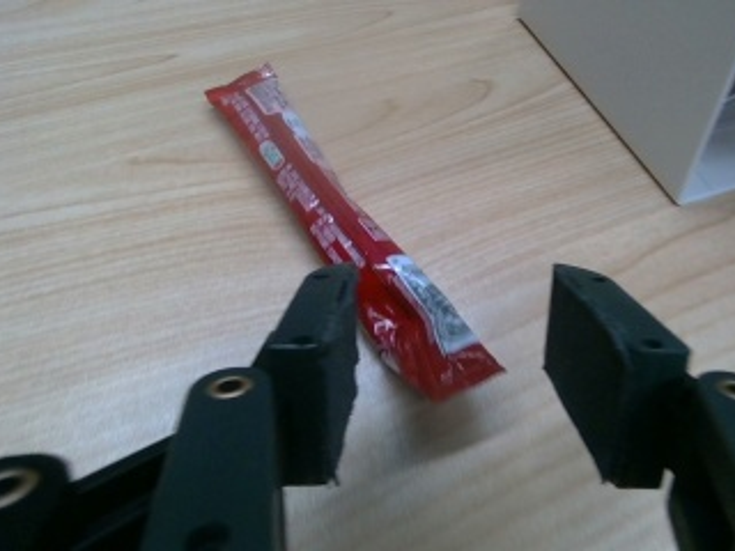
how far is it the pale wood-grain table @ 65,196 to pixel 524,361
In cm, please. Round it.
15 cm.

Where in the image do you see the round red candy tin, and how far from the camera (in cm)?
Not in the image.

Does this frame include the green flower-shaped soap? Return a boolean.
False

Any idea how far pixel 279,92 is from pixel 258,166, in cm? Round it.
3 cm.

